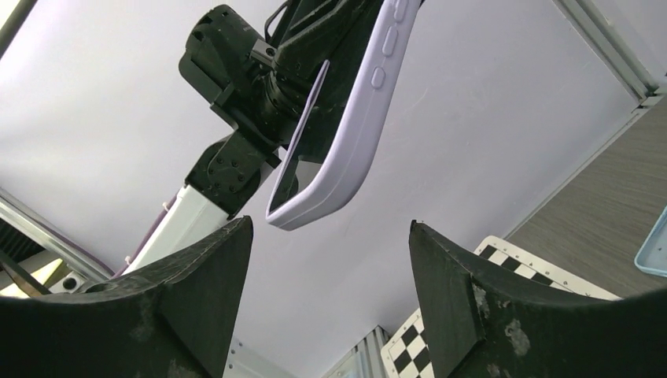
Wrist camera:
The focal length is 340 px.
What's the 3D distance the point at (451, 203) to the point at (103, 179)?
Answer:
about 0.718 metres
From where the camera is, is the point at (362, 324) the more distant one compared to the point at (229, 110)? Yes or no?
Answer:
yes
Which is the more distant of the point at (189, 203) and the point at (543, 131)?
Answer:
the point at (543, 131)
